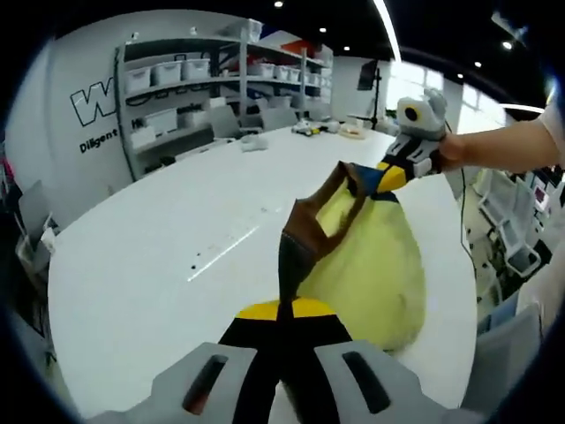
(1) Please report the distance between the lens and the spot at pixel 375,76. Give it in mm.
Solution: The spot at pixel 375,76 sits about 1451 mm away.
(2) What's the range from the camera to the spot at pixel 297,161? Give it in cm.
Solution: Estimated at 76.0 cm.
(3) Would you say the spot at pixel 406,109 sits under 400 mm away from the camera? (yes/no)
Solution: Yes
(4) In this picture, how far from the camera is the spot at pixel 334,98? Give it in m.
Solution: Around 4.770 m.
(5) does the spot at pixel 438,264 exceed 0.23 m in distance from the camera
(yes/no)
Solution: Yes
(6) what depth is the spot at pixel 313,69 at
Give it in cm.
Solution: It's about 365.8 cm away.
